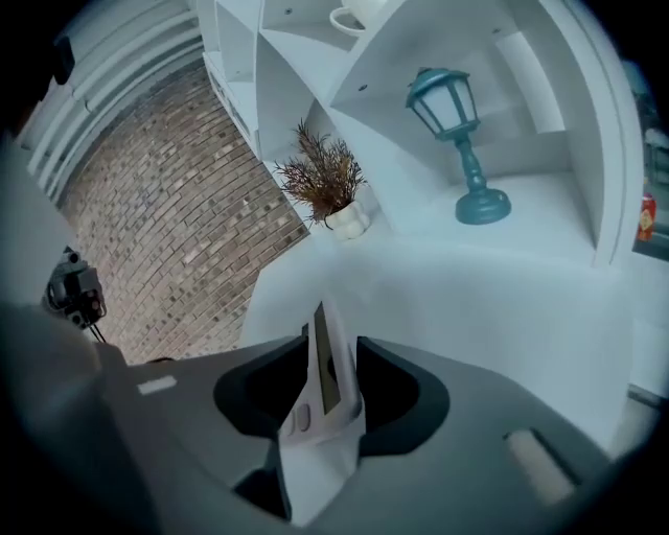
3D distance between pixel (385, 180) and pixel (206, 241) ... 105.5 cm.
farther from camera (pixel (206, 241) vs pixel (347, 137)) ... Pixel (206, 241).
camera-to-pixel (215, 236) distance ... 84.1 cm.
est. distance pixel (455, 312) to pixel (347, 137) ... 26.7 cm.
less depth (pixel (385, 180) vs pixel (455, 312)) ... Pixel (455, 312).
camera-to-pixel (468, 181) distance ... 15.2 cm.
